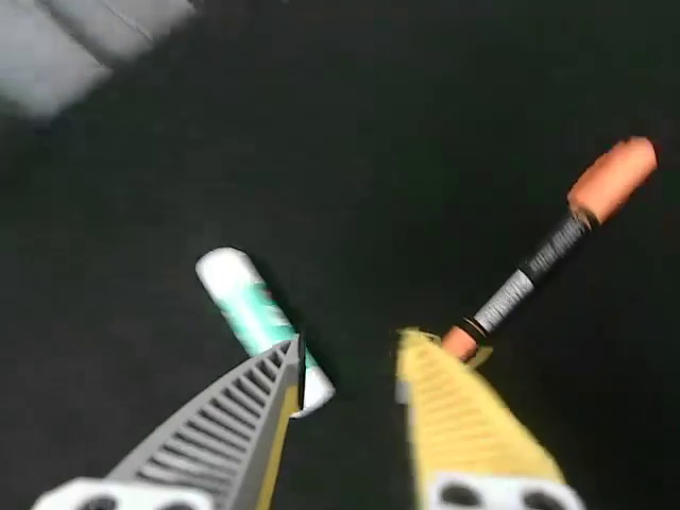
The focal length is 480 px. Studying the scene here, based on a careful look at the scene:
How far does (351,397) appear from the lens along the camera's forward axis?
209mm

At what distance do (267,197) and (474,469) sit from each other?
0.191 meters

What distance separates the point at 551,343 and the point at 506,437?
0.428 feet

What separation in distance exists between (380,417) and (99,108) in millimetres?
242

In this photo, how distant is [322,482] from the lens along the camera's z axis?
0.201m

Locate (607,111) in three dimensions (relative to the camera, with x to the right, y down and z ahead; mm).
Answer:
(130, -65, 227)

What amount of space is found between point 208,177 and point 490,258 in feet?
0.496

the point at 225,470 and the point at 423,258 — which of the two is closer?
the point at 225,470

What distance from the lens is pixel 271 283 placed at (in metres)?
0.236

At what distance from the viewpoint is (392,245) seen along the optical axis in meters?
0.228

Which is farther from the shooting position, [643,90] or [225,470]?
[643,90]

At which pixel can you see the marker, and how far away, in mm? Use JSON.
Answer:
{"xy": [542, 256], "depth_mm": 212}

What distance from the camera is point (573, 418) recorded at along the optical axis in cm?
19.2

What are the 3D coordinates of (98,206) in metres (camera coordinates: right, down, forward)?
(-0.128, -0.025, 0.271)

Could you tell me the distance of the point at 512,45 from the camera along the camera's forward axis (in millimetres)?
248

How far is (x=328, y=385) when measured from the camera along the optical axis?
21.3 centimetres

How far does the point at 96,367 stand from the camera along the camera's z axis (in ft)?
0.787
